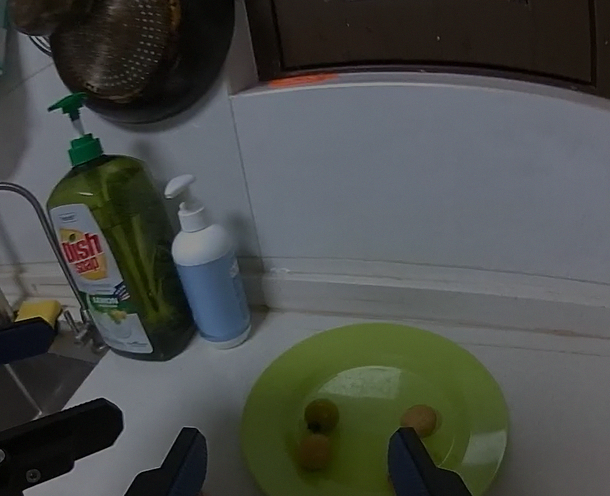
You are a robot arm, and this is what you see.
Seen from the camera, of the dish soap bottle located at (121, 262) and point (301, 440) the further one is the dish soap bottle located at (121, 262).
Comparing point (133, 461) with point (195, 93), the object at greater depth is point (195, 93).
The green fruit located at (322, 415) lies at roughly 28.3 centimetres from the camera.
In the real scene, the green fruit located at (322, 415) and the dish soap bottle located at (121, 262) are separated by 22.9 centimetres, point to point.
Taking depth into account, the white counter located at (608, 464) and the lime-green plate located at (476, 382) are 15.0 centimetres apart.
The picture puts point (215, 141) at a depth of 39.1 centimetres.
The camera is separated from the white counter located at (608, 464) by 21.5 centimetres.
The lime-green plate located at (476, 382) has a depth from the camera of 30.2 centimetres.
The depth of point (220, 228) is 36.9 centimetres.
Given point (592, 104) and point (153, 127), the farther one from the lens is point (153, 127).
